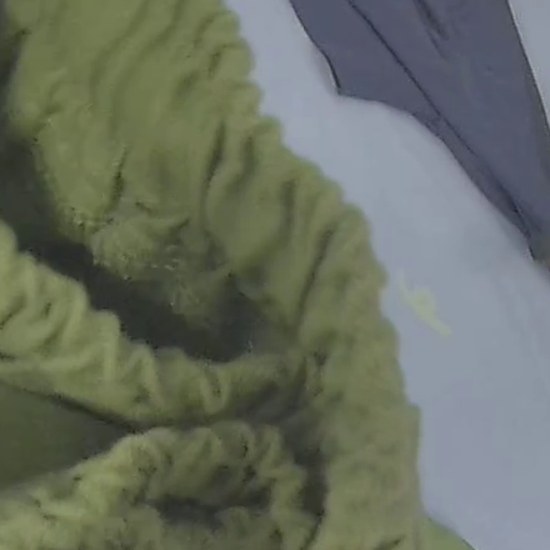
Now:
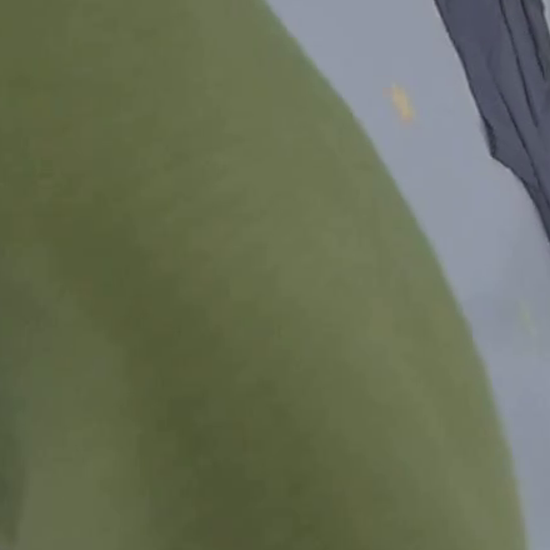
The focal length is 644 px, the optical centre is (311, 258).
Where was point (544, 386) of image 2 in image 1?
[478, 401]
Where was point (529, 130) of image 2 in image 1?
[417, 43]
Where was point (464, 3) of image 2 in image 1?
out of view
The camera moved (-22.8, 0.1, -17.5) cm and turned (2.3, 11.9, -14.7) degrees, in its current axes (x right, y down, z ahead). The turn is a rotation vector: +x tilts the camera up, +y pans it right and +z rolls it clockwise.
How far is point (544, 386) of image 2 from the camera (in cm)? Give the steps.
Match in image 1: (478, 401)
Lens distortion: too large to triangulate
Depth by eye ≈ 58.9 cm
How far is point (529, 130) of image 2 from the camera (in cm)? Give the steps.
Match in image 1: (417, 43)
Lens distortion: too large to triangulate
Depth by eye ≈ 70.1 cm
